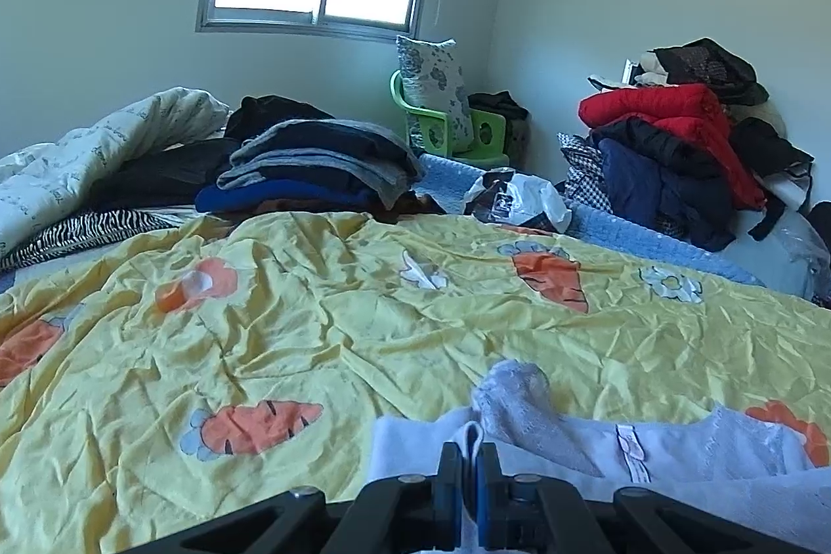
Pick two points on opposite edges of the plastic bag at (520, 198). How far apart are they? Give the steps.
Physical size ≈ 16.8 cm
Endpoints: (468, 191), (565, 205)
Size in the image = √((565 - 468)² + (205 - 191)²) = 98 px
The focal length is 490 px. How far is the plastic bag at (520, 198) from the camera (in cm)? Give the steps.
Distance = focal length × physical size / size in the image = 490 × 16.8 / 98 = 84.0 cm
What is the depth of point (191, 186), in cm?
67.0
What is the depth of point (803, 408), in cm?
40.6
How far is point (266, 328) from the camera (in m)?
0.389
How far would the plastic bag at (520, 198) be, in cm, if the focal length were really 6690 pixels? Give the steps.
Distance = focal length × physical size / size in the image = 6690 × 16.8 / 98 = 1146.9 cm
